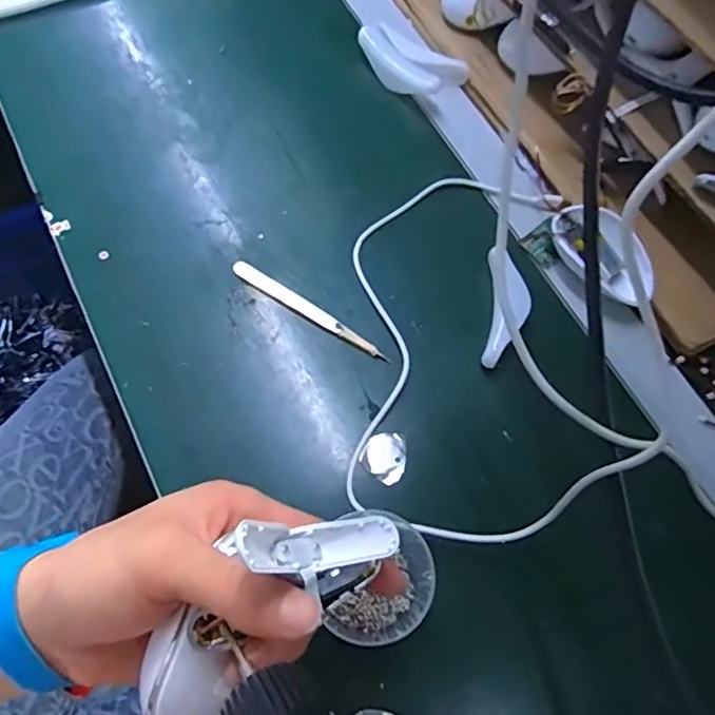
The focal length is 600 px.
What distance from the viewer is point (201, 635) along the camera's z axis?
0.226 m

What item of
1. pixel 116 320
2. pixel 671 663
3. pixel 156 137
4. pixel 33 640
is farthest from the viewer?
pixel 156 137

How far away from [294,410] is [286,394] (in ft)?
0.039

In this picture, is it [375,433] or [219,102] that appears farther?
[219,102]

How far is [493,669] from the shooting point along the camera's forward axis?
0.371 m

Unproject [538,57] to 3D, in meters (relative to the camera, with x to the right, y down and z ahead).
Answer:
(0.149, -0.247, 0.494)

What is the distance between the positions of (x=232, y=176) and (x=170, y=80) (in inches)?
4.37

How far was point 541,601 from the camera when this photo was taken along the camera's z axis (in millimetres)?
371

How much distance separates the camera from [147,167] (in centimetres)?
45.6

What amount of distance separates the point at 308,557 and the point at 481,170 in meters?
0.344

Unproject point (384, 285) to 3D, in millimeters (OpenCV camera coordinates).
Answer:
(19, -51, 424)

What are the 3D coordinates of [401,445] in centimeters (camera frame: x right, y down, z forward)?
(2.8, 5.6, 38.2)

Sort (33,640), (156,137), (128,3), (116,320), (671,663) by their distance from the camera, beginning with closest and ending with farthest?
(33,640), (671,663), (116,320), (156,137), (128,3)

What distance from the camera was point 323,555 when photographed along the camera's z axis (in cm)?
24.1

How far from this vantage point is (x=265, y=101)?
0.485m

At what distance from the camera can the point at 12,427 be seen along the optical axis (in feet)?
1.881

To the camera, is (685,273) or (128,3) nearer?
(685,273)

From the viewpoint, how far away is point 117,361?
15.59 inches

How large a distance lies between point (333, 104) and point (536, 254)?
202 mm

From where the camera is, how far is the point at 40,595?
9.18 inches

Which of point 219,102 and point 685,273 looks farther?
point 219,102

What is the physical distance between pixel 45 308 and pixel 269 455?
2.729 feet

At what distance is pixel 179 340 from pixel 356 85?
25.5cm
